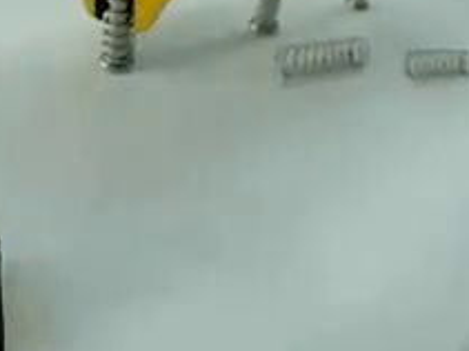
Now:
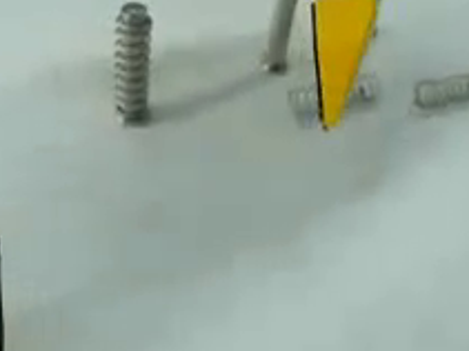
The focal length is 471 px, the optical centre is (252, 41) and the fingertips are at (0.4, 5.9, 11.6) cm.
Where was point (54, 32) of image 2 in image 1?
out of view
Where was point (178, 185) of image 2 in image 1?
[164, 142]
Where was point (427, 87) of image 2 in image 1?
[418, 58]
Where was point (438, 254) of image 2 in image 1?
[428, 224]
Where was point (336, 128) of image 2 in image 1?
[325, 93]
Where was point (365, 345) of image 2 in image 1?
[353, 317]
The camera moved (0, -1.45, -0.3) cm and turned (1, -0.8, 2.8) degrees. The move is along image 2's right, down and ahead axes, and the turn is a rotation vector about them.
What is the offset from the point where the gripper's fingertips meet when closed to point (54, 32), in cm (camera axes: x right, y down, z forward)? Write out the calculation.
Same point in image 1: out of view, so can't triangulate
Depth by eye ≈ 28.0 cm
Right of the camera ≈ -12.6 cm
Down from the camera ≈ -0.6 cm
From the fingertips = (right, down, depth) − fingertips = (-12.6, -0.6, 28.0) − (0.4, 5.9, 11.6) = (-13.0, -6.5, 16.4) cm
Between the fingers? no
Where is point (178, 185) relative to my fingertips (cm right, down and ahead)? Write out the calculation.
Same point in image 1: (164, 142)
Lens distortion: too large to triangulate
Depth by eye ≈ 19.1 cm
Right of the camera ≈ -3.1 cm
Down from the camera ≈ 6.1 cm
From the fingertips = (right, down, depth) − fingertips = (-3.1, 6.1, 19.1) − (0.4, 5.9, 11.6) = (-3.5, 0.2, 7.5) cm
Between the fingers? no
